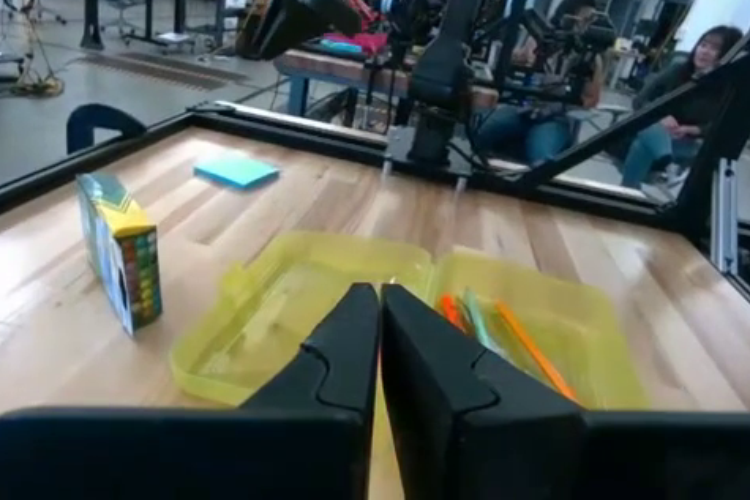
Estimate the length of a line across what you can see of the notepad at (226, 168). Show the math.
Real size ≈ 8.8 cm
Endpoints: (202, 162), (270, 179)
Apparent size = √((270 - 202)² + (179 - 162)²) = 70 px
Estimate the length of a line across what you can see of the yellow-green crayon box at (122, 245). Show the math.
Real size ≈ 11.4 cm
Endpoints: (105, 174), (143, 325)
Apparent size = √((143 - 105)² + (325 - 174)²) = 156 px
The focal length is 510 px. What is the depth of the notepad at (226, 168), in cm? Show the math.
Distance from the camera = focal length · real size / apparent size = 510 · 8.8 / 70 = 64.1 cm
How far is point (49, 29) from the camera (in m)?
4.394
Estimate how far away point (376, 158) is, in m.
0.736
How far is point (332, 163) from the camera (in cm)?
71.8
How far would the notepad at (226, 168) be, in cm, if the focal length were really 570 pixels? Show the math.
Distance from the camera = focal length · real size / apparent size = 570 · 8.8 / 70 = 71.7 cm
